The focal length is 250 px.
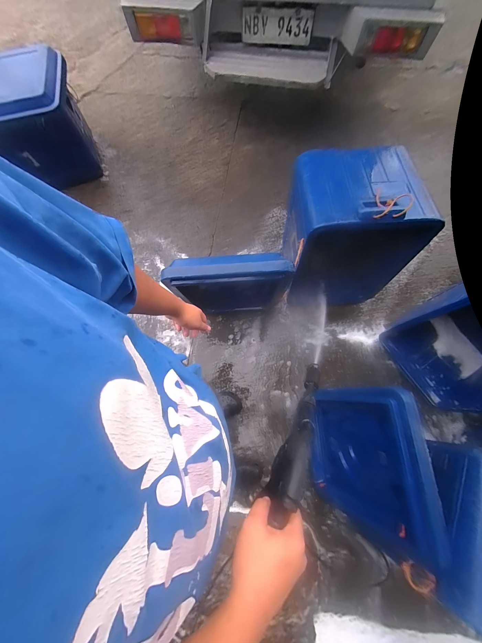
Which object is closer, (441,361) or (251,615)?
(251,615)

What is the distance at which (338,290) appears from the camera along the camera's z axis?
1.339m

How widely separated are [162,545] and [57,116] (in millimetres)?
2104

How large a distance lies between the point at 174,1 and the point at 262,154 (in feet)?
2.663

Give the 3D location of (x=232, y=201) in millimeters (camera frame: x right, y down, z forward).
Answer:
(-54, -801, 1654)

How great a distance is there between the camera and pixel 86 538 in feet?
0.477

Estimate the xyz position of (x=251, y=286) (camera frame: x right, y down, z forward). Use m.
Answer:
(0.050, -0.160, 1.134)

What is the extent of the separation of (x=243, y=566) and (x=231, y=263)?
73.4 centimetres

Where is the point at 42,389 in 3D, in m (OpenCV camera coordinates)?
(-0.105, 0.036, 0.131)

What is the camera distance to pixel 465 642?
1.193 metres

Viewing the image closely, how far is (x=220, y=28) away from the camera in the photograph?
1.308 m

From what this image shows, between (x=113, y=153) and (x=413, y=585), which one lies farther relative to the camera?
(x=113, y=153)

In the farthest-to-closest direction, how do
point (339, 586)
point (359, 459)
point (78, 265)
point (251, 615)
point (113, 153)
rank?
point (113, 153)
point (339, 586)
point (359, 459)
point (251, 615)
point (78, 265)

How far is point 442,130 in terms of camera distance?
177.1 centimetres

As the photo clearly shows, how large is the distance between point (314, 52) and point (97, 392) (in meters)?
2.102

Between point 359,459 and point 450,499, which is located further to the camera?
point 359,459

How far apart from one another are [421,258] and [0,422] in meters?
1.935

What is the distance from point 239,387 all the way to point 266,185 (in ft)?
4.367

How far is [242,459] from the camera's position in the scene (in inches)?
49.96

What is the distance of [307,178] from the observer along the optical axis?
92.9cm

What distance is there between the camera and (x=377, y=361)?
4.531ft

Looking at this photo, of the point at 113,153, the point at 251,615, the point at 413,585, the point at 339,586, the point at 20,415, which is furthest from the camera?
the point at 113,153

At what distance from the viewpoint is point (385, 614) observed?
1.150 metres
